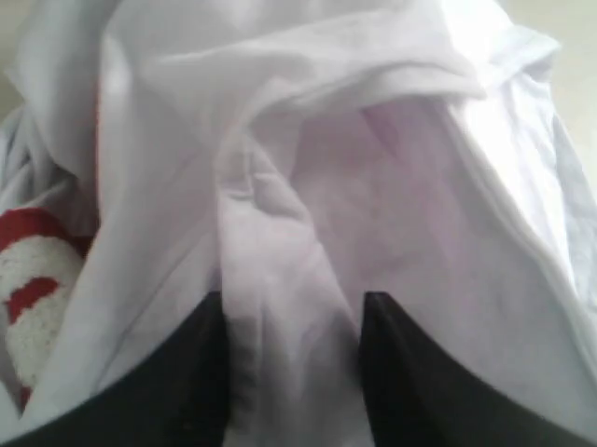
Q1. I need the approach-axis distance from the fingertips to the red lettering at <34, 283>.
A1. 2.1 centimetres

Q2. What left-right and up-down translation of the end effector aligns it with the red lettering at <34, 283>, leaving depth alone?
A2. left 8.1 centimetres and up 0.0 centimetres

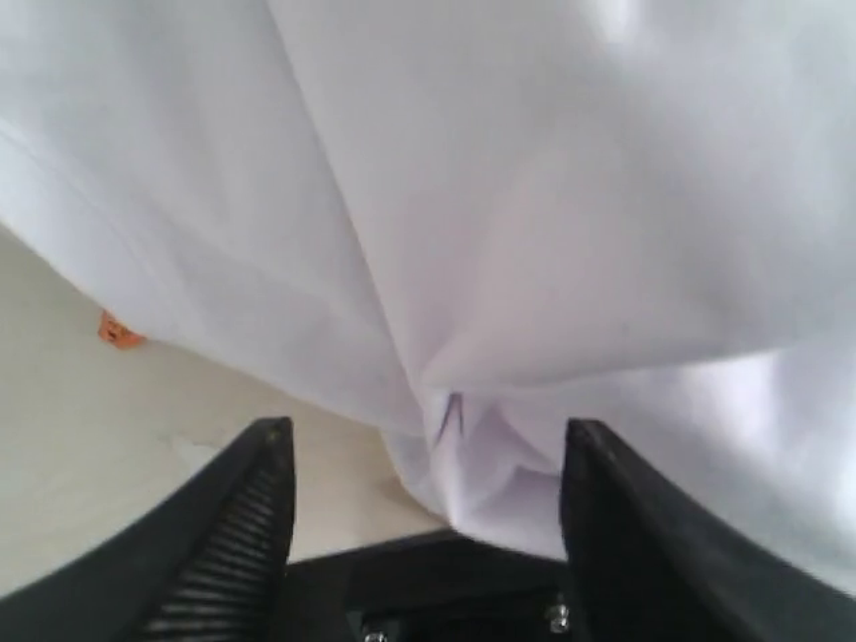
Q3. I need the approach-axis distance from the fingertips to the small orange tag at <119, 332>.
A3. 12.4 centimetres

